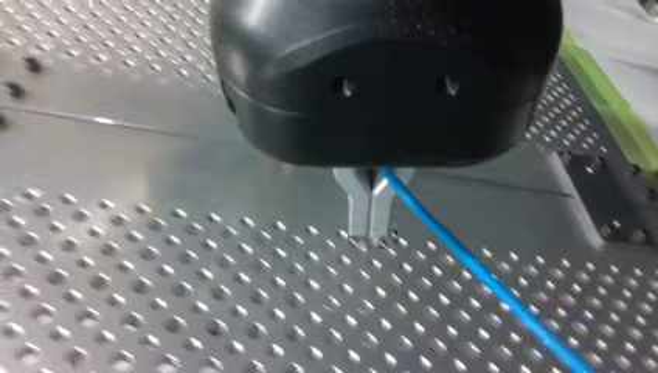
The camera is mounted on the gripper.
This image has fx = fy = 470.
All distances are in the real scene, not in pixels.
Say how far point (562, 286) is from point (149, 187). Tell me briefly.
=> I get 274 mm.
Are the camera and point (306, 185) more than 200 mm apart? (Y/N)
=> Y
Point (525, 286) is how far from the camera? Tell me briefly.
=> 307 mm, roughly.
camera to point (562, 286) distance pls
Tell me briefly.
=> 315 mm.
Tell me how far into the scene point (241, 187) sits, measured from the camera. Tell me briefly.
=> It's roughly 306 mm from the lens.
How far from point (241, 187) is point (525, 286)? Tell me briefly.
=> ~195 mm
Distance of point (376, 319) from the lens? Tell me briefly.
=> Approximately 265 mm.
